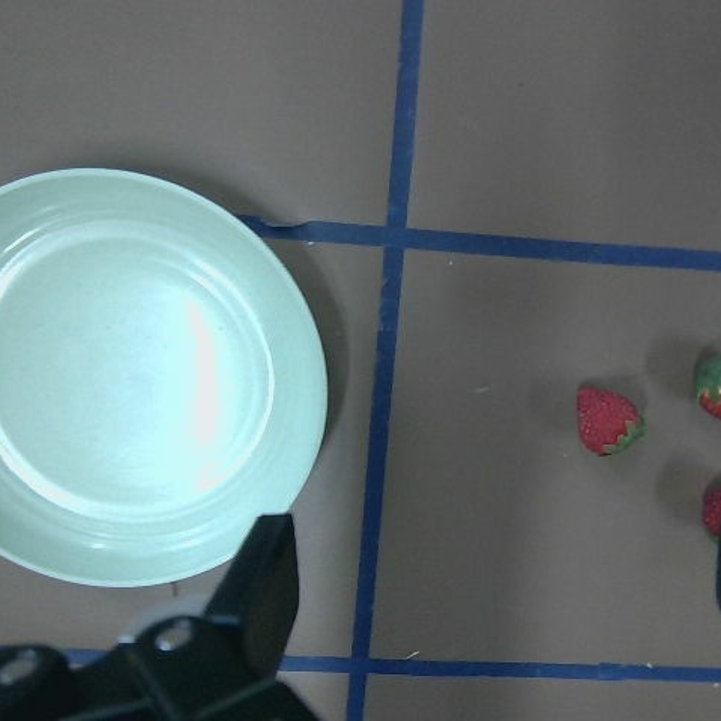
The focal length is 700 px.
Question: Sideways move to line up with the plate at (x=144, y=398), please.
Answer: left by 0.167 m

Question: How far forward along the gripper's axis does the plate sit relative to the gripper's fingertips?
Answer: around 0.179 m

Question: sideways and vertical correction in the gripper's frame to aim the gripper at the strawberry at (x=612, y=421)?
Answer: right by 0.061 m / down by 0.029 m

